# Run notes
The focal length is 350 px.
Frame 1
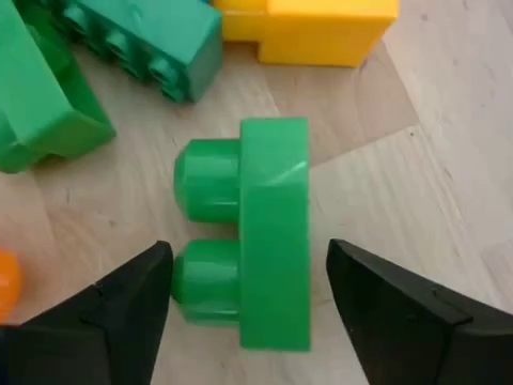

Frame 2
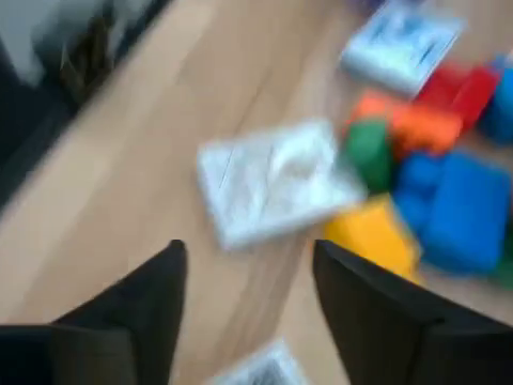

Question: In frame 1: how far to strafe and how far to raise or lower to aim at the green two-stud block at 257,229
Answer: right 0.0cm, up 1.6cm

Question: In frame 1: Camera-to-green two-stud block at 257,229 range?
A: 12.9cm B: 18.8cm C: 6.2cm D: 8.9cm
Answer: D

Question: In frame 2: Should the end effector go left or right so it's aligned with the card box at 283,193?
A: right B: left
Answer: A

